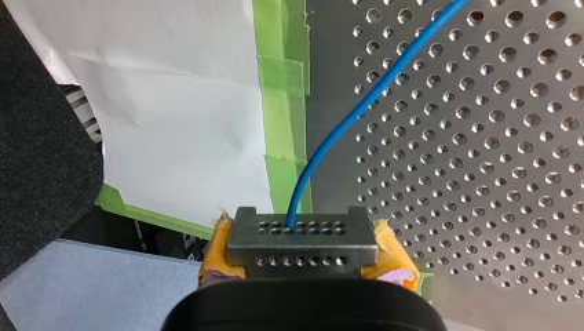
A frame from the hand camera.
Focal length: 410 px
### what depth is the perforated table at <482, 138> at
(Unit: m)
0.277 m, roughly.

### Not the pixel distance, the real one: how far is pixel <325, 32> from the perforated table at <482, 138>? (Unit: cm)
My estimate is 12.7 cm.

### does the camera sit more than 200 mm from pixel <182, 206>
Yes.

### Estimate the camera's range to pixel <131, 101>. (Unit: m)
I'd say 0.443 m.

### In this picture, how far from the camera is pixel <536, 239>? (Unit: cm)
That's 30.3 cm.

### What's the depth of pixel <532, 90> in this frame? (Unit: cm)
Approximately 24.7 cm.

